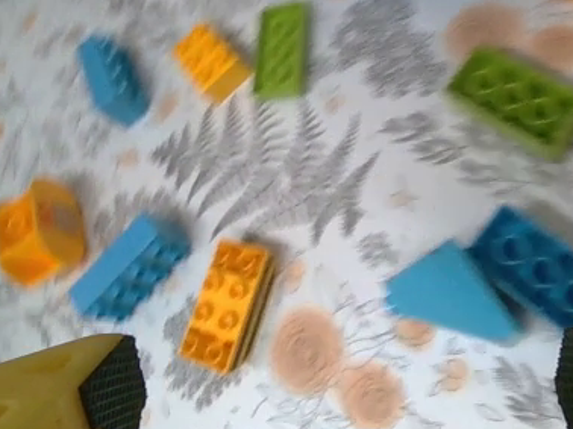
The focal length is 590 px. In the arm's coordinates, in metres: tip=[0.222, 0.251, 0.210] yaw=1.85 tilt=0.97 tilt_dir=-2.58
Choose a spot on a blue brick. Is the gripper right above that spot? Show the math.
Blue brick: pixel (551, 266)
Spot straight below the gripper: (519, 403)
Error right in the picture ≈ 0.024 m
Error up in the picture ≈ 0.052 m
Picture right, in the arm's axes = (cos(yaw), sin(yaw)) = (cos(1.85), sin(1.85)) = (-0.276, 0.961)
Picture up, in the arm's axes = (-sin(yaw), cos(yaw)) = (-0.961, -0.276)
Move = error right × picture right + error up × picture up = 0.024 × (-0.276, 0.961) + 0.052 × (-0.961, -0.276) = (-0.057, 0.009) m
New position = tip + move = (0.222, 0.251) + (-0.057, 0.009) = (0.165, 0.260) m
Length of the move = √((-0.057)² + 0.009²) = 0.058 m
Lined up (within 0.02 m)? 0.058 ≥ 0.02, so no
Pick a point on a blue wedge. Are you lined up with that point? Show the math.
Blue wedge: pixel (447, 293)
Spot straight below the gripper: (519, 403)
Error right in the picture ≈ -0.019 m
Error up in the picture ≈ 0.043 m
Picture right, in the arm's axes = (cos(yaw), sin(yaw)) = (cos(1.85), sin(1.85)) = (-0.276, 0.961)
Picture up, in the arm's axes = (-sin(yaw), cos(yaw)) = (-0.961, -0.276)
Move = error right × picture right + error up × picture up = -0.019 × (-0.276, 0.961) + 0.043 × (-0.961, -0.276) = (-0.036, -0.030) m
New position = tip + move = (0.222, 0.251) + (-0.036, -0.030) = (0.186, 0.221) m
Length of the move = √((-0.036)² + (-0.030)²) = 0.047 m
Lined up (within 0.02 m)? 0.047 ≥ 0.02, so no
